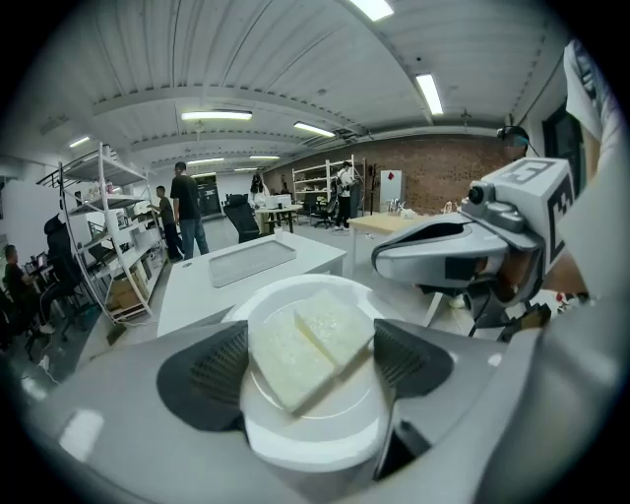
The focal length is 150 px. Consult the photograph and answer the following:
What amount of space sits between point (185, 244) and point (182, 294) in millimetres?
1681

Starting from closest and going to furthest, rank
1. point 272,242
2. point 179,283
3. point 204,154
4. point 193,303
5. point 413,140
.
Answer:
point 193,303 → point 179,283 → point 272,242 → point 413,140 → point 204,154

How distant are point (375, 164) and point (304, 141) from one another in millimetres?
1934

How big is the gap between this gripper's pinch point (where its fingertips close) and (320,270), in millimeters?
362

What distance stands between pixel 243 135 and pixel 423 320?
403.4cm

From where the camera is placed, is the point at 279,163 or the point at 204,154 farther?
the point at 279,163

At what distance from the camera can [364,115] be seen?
81.79 inches

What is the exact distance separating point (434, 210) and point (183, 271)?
11.469 feet

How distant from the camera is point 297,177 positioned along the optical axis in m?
4.379

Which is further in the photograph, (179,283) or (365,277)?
(365,277)

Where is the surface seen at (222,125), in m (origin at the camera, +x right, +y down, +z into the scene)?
(-1.674, -2.289, 1.961)

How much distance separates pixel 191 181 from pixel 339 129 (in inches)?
119.67

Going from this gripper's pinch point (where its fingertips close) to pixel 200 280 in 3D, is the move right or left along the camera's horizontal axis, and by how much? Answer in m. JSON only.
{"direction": "left", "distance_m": 0.379}

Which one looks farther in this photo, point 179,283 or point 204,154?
point 204,154

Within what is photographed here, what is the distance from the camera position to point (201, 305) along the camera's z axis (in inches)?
11.89

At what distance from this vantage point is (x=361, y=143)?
292.3 centimetres

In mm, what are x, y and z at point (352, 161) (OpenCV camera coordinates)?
(792, -1853, 2771)

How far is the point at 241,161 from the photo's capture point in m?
4.081

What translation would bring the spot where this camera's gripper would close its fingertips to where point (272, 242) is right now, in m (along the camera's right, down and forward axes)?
(-0.199, -0.090, 0.540)

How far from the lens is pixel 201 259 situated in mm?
556

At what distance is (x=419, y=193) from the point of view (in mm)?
2465

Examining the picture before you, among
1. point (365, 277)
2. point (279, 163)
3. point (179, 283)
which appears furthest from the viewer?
point (279, 163)

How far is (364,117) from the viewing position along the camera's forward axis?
2147 millimetres

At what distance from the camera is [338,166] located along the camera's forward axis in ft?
10.942

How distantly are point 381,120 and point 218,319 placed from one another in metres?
3.597

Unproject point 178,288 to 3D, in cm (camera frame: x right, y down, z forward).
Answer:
(-42.6, 12.0, 36.0)

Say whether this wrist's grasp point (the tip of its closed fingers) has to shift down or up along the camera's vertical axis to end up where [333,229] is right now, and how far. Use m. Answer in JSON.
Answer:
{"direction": "up", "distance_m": 0.482}
